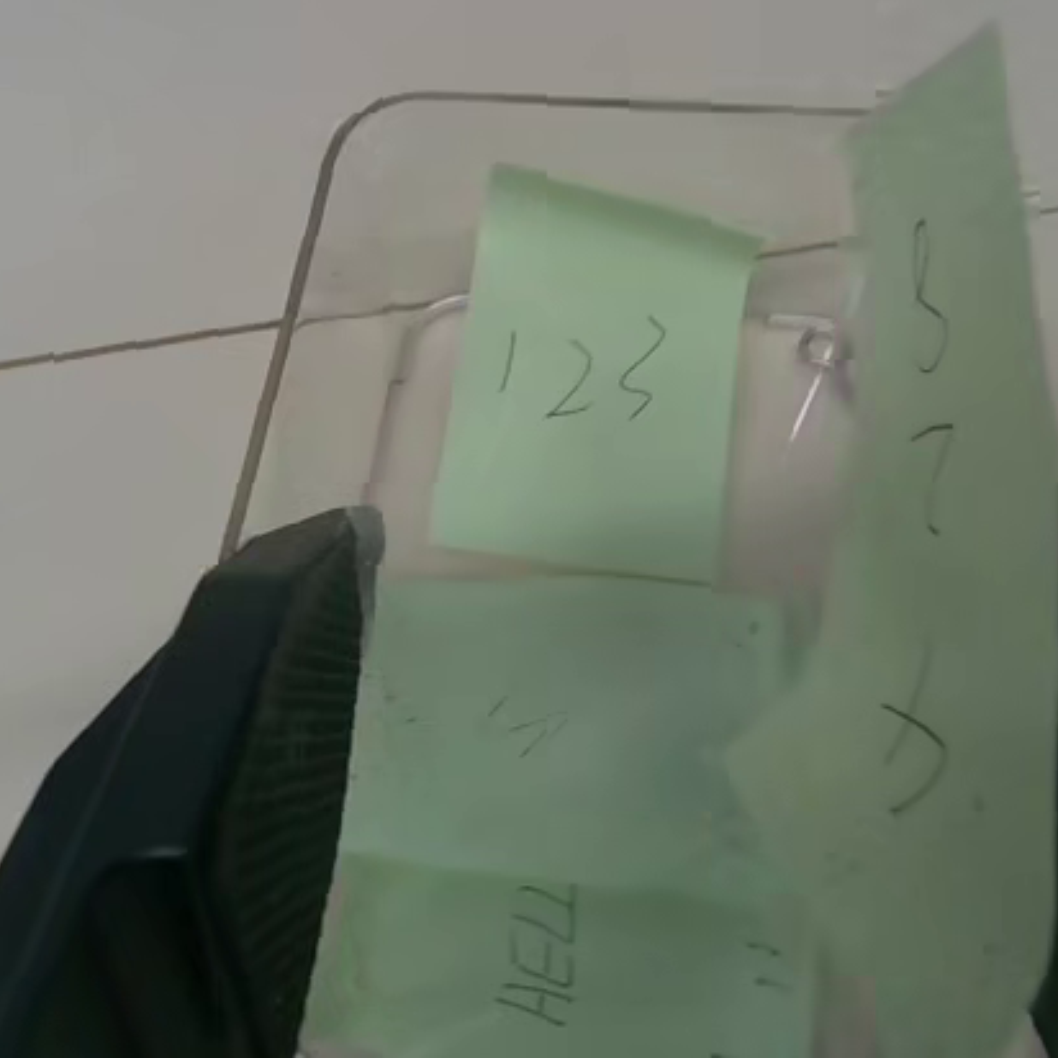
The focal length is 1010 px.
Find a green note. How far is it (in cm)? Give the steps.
Position in the image: (594, 378)
Opposite edges: (463, 354), (732, 400)
Size in the image = sqrt((732 - 463)**2 + (400 - 354)**2) = 273 px
Actual size ~ 5.7 cm
Depth = focal length * actual size / size in the image = 1010 * 5.7 / 273 = 21.1 cm
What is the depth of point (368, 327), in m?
0.23
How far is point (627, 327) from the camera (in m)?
0.21
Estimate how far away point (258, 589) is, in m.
0.08
